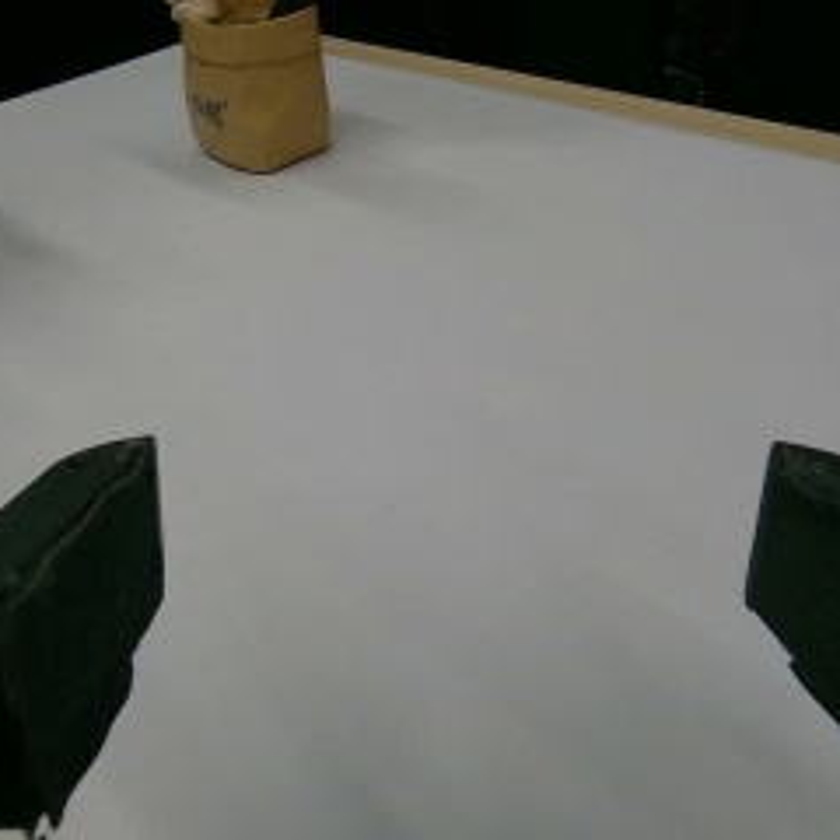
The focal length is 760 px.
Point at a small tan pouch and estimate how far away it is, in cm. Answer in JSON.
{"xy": [253, 61], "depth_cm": 38.5}
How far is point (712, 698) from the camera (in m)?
0.174
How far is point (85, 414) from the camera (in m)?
0.275
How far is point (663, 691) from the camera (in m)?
0.177
